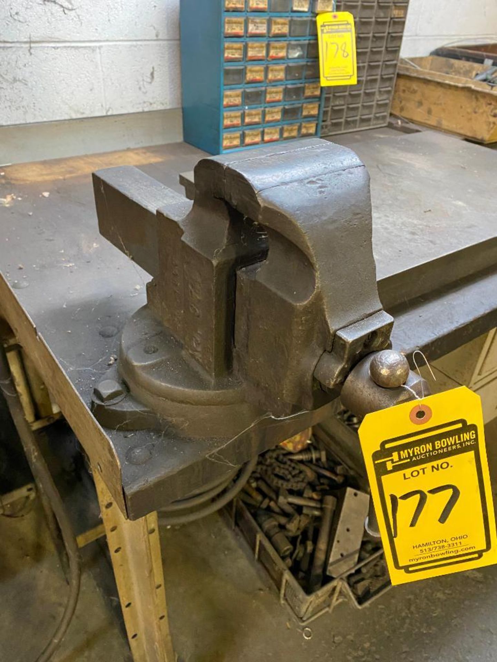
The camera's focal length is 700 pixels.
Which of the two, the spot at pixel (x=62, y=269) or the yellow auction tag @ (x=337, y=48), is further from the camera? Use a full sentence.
When the spot at pixel (x=62, y=269) and the yellow auction tag @ (x=337, y=48) are compared by camera distance, the farther is the yellow auction tag @ (x=337, y=48).
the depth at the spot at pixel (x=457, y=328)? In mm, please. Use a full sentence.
The distance from the camera to the spot at pixel (x=457, y=328) is 988 mm.
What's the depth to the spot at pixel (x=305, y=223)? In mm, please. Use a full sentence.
Relative to the camera, the spot at pixel (x=305, y=223) sits at a depth of 729 mm.
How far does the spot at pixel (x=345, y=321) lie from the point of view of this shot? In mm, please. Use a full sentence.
The range from the camera to the spot at pixel (x=345, y=321) is 748 mm.
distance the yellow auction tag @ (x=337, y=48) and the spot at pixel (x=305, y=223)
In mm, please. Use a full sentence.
Taking depth into account, the yellow auction tag @ (x=337, y=48) and the spot at pixel (x=305, y=223) are 862 mm apart.
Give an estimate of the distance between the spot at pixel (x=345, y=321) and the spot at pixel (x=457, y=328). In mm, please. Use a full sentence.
In the real scene, the spot at pixel (x=345, y=321) and the spot at pixel (x=457, y=328) are separated by 307 mm, point to point.
